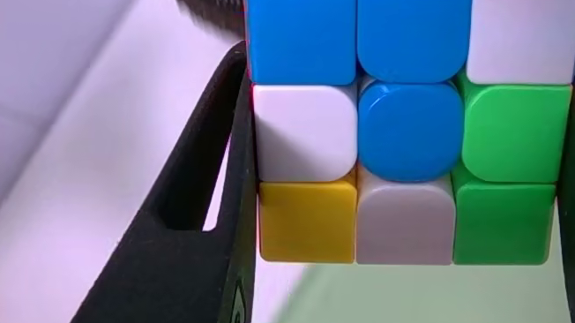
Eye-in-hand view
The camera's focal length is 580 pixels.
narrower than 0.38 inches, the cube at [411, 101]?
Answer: Nope.
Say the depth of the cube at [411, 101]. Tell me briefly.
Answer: Along the camera's viewing axis, the cube at [411, 101] is 112 millimeters out.
